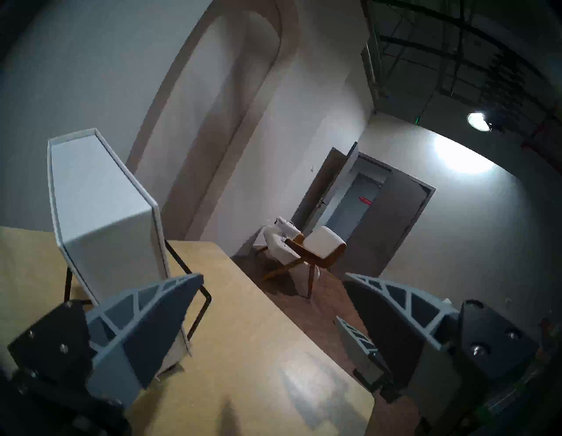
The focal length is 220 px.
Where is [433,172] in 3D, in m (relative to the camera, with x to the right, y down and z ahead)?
(2.566, -0.732, 3.239)

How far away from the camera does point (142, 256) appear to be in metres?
0.116

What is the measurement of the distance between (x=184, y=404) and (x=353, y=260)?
3752mm

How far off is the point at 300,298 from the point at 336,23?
280.1 cm

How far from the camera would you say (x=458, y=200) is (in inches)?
118.73

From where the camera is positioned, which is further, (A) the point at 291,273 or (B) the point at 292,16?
(A) the point at 291,273

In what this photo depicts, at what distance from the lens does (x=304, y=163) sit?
2880 mm

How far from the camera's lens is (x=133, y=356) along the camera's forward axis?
0.201 feet

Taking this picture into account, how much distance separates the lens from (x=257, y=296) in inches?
21.43

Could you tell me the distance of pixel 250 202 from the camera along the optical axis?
2132mm

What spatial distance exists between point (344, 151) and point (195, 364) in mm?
3925

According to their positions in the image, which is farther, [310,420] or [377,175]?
[377,175]

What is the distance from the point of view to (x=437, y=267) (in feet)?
10.167

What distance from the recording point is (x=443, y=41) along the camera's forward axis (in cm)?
253.6

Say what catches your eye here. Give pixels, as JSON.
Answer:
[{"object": "rack", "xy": [209, 299]}]

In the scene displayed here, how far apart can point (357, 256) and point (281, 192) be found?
2.005 m

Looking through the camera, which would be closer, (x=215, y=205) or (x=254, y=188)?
(x=215, y=205)

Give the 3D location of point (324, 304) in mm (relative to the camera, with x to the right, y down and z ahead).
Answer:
(589, 1083, 2584)
